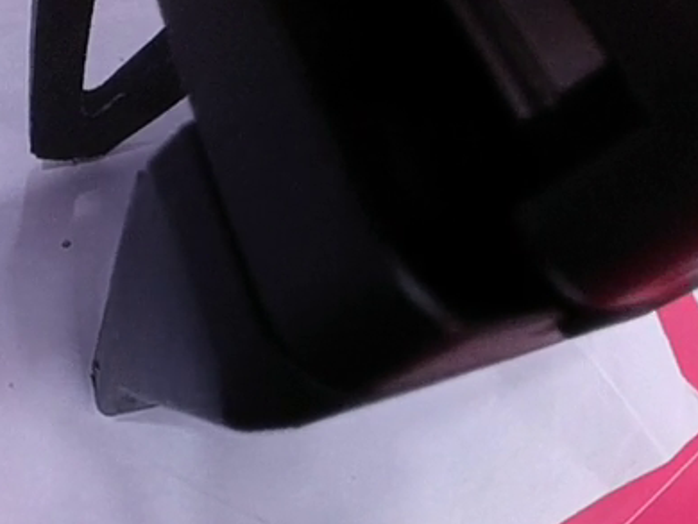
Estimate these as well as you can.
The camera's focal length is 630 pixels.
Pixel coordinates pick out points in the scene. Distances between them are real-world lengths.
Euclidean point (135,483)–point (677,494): 117 millimetres
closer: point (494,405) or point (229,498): point (229,498)
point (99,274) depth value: 108 millimetres
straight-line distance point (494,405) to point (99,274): 77 millimetres
